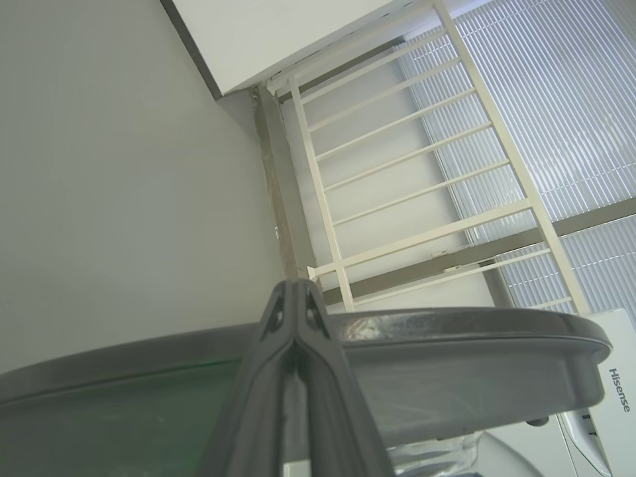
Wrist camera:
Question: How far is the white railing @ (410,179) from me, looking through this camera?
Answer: 1.31 m or so.

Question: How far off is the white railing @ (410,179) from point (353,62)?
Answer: They're about 0.66 m apart.

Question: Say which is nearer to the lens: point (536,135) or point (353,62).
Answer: Point (536,135) sits closer.

